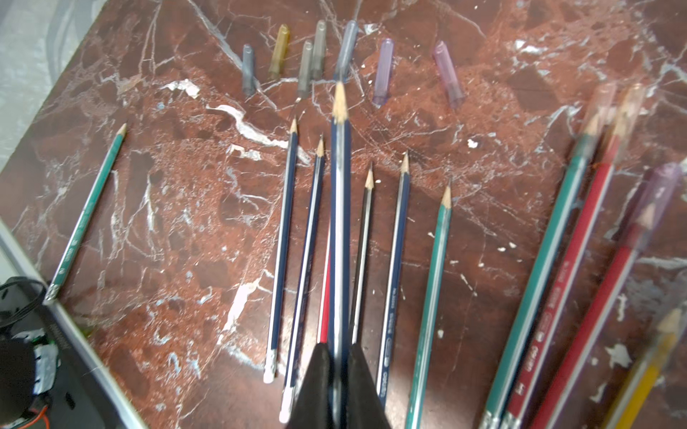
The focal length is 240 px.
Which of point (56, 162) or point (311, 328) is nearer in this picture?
point (311, 328)

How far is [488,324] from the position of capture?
0.138 meters

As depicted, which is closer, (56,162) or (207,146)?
(207,146)

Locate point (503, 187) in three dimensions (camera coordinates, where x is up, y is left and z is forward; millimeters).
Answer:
(17, -103, 149)

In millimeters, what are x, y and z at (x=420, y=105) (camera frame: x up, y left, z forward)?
(74, -61, 173)

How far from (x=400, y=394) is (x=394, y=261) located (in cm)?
7.2

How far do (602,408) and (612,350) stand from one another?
1.06 inches

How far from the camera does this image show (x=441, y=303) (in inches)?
5.74

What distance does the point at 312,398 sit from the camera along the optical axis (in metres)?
0.066

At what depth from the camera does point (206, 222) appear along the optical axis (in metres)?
0.206

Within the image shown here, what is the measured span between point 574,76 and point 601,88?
17 mm

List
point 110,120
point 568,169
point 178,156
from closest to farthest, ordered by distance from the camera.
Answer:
point 568,169
point 178,156
point 110,120

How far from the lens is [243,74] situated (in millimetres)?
221

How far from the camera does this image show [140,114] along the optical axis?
0.258m

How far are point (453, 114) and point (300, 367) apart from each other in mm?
190

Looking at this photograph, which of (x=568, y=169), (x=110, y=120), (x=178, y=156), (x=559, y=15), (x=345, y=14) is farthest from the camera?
(x=110, y=120)

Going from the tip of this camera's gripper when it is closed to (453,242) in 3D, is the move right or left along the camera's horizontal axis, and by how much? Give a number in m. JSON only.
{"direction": "right", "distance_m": 0.073}

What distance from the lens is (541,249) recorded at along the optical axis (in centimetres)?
13.5

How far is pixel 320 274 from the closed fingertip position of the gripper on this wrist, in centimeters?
7.6

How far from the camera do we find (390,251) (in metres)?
0.155

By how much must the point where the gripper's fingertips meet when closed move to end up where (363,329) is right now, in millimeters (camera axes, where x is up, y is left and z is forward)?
(-17, -17, 60)

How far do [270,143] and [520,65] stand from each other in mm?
187

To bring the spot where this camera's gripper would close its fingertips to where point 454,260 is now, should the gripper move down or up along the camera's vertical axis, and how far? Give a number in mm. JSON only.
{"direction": "up", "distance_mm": 26}

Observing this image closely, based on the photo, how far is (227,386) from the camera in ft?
0.569

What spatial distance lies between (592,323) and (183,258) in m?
0.274

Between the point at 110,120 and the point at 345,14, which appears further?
the point at 110,120

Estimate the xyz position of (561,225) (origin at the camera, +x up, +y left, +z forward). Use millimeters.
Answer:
(-5, -124, 132)
